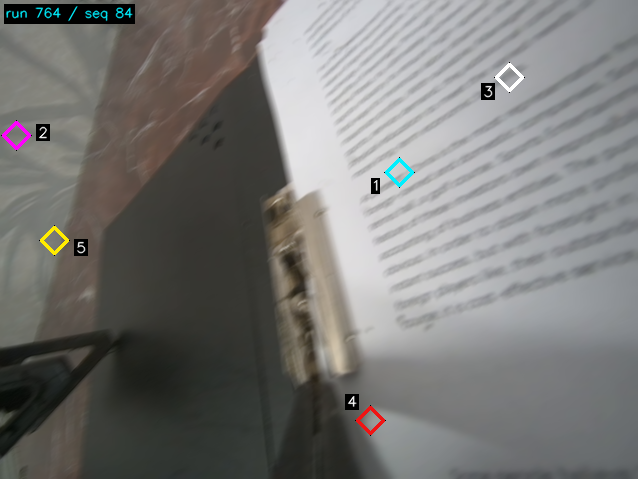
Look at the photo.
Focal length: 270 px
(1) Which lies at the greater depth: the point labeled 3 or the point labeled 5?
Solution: point labeled 5
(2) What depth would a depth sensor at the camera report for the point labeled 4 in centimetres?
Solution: 8.8
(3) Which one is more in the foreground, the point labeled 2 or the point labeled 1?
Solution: point labeled 1
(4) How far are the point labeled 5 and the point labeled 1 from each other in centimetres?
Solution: 67.3
